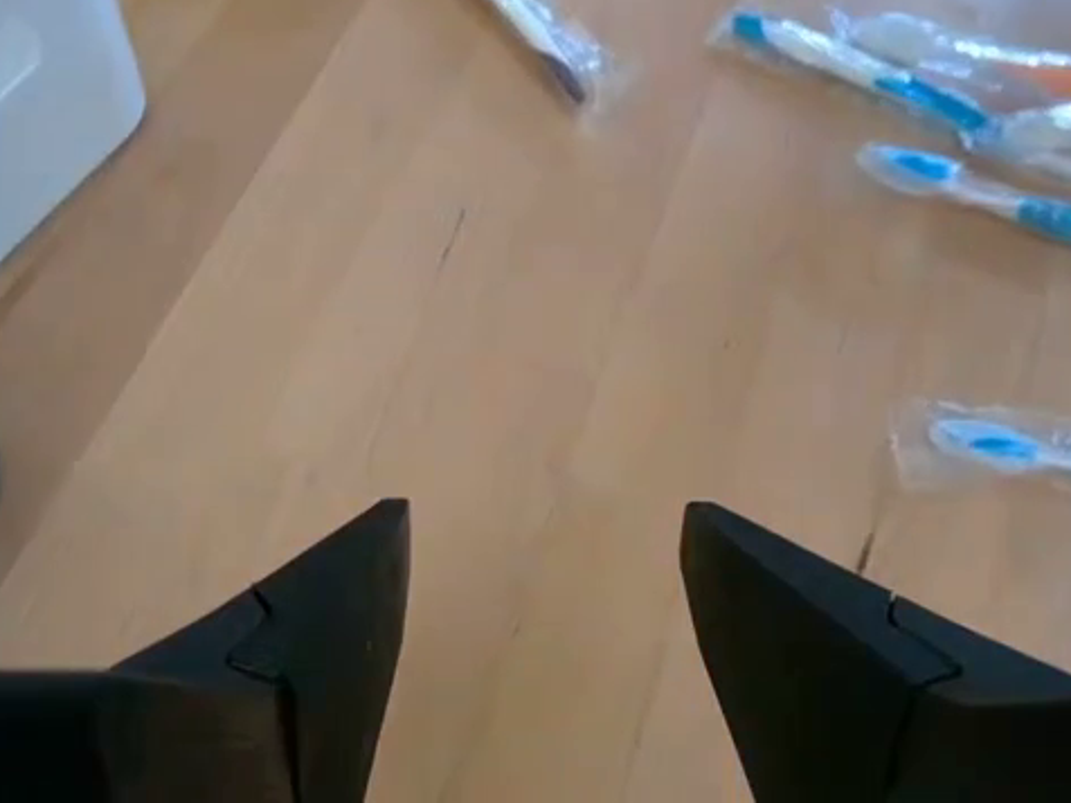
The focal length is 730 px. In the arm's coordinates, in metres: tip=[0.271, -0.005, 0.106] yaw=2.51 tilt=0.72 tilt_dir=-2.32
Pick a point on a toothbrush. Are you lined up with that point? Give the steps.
Toothbrush: at (982, 441)
Going straight down, the gripper lands at: (471, 608)
Gap right in the picture ~ 0.175 m
Gap up in the picture ~ 0.056 m
Picture right, in the arm's axes = (cos(yaw), sin(yaw)) = (cos(2.51), sin(2.51)) = (-0.807, 0.590)
Picture up, in the arm's axes = (-sin(yaw), cos(yaw)) = (-0.590, -0.807)
Move = gap right * picture right + gap up * picture up = 0.175 * (-0.807, 0.590) + 0.056 * (-0.590, -0.807) = (-0.174, 0.058) m
Goal = tip + move = (0.271, -0.005) + (-0.174, 0.058) = (0.097, 0.053) m
Length of the move = sqrt((-0.174)**2 + 0.058**2) = 0.183 m
Lined up (within 0.02 m)? 0.183 >= 0.02, so no
